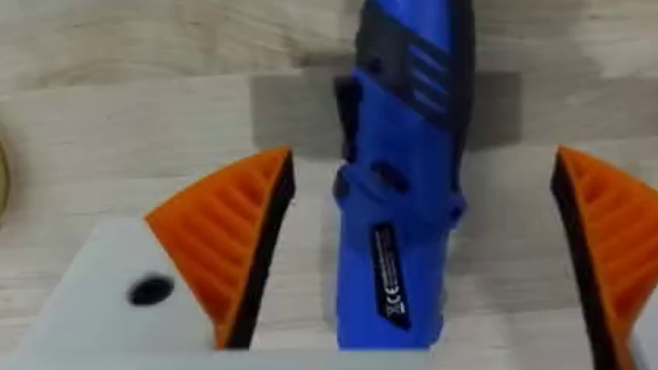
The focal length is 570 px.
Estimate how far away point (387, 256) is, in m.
0.230
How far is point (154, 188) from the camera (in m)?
0.266
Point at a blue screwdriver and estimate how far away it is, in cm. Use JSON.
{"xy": [403, 105], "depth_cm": 21.4}
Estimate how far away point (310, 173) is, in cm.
26.3
